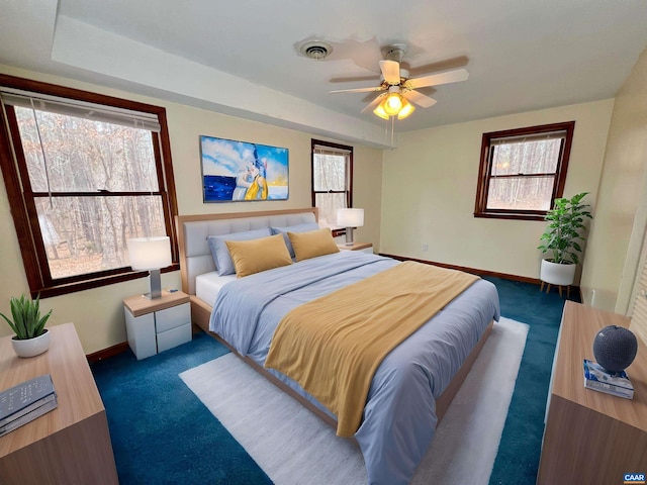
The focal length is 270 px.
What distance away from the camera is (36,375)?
4.40 feet

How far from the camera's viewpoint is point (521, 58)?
2309 mm

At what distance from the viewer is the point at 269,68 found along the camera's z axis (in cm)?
254

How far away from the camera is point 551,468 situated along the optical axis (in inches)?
43.5

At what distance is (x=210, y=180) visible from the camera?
301cm

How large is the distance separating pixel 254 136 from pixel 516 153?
3.89 m

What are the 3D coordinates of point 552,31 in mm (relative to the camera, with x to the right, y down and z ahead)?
(1644, -1513, 1936)

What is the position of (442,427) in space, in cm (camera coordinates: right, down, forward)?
(74, 116, 169)

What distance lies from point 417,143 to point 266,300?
4.33m

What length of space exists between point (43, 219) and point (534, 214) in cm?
568

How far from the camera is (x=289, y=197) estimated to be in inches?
153

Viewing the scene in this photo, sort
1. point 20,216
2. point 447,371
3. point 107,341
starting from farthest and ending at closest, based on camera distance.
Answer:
point 107,341
point 20,216
point 447,371

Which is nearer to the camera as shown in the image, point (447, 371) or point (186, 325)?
point (447, 371)

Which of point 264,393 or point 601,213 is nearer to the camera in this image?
point 264,393

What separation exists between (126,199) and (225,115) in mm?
1378

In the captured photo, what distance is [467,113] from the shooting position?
3926 mm

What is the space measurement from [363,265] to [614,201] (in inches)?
96.5

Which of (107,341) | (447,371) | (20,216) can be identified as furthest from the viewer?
(107,341)

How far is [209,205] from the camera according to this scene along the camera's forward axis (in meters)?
3.08

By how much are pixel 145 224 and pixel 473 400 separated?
3.17 m

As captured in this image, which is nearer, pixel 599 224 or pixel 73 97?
pixel 73 97

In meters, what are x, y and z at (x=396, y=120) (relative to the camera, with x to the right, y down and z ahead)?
(1.20, -2.00, 4.43)

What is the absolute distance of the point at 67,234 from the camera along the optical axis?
220cm
